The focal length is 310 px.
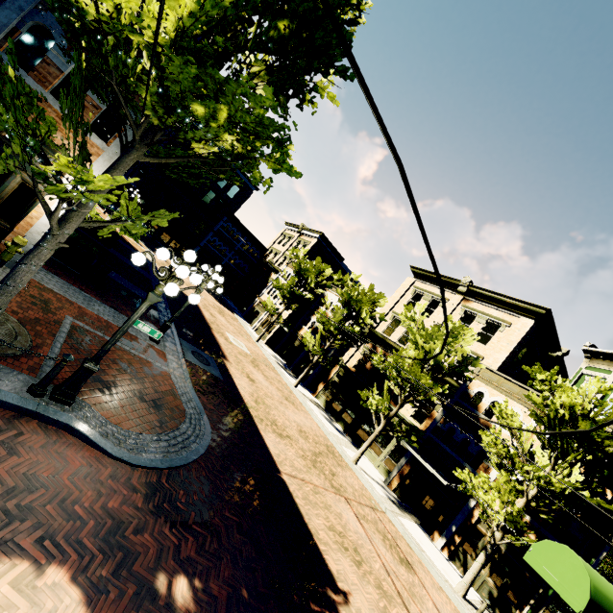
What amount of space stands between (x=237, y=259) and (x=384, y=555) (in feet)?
134

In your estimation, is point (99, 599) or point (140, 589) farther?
point (140, 589)

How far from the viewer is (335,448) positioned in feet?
60.1

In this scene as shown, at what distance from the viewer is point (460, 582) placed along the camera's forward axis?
12530 mm

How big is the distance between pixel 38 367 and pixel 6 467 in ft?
7.95

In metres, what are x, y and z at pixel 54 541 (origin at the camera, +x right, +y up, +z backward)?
(-3.21, -2.99, -3.91)

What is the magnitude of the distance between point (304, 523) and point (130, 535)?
546 cm

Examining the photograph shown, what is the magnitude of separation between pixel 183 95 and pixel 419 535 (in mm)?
19434

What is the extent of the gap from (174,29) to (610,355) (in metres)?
23.5

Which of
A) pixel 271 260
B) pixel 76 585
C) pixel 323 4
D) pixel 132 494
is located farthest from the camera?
pixel 271 260

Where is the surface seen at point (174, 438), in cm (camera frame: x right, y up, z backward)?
(-322, -322, -749)

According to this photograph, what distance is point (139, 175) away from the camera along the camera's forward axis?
4098 centimetres

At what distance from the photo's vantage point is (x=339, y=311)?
23655 mm

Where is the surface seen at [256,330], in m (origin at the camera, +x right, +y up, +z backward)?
(-5.89, -2.78, -35.97)

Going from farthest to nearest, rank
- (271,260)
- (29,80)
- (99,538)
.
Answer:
(271,260) > (29,80) > (99,538)

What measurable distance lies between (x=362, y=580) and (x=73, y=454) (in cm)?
808

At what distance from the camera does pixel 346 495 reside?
42.6 ft

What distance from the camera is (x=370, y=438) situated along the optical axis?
18.1m

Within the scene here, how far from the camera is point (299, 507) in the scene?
923 cm

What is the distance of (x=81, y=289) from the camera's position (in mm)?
10635

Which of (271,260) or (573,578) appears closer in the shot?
(573,578)

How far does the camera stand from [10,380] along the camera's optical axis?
528 centimetres

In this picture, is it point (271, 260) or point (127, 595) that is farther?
point (271, 260)
